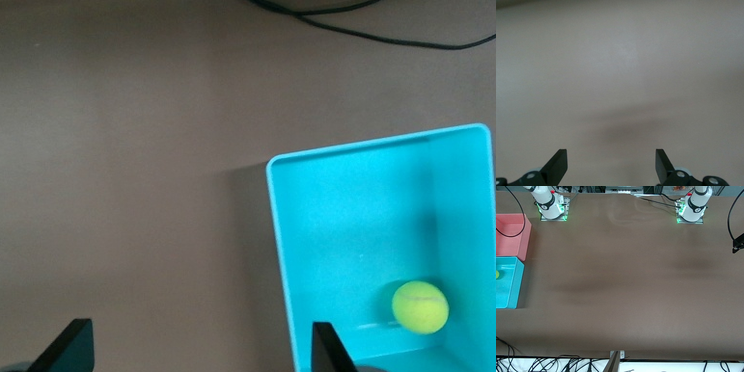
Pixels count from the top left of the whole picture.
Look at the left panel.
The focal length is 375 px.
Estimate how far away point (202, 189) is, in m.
0.487
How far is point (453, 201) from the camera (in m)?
0.458
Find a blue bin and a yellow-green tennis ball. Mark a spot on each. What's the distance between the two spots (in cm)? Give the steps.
Blue bin: at (357, 218), depth: about 49.9 cm
Yellow-green tennis ball: at (420, 308), depth: about 46.1 cm
Offset across the image: about 12.8 cm
Depth offset = 49.9 - 46.1 = 3.8 cm
Straight-line distance = sqrt(offset across the image^2 + depth offset^2) = sqrt(12.8^2 + 3.8^2) = 13.4 cm
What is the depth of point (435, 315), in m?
0.458
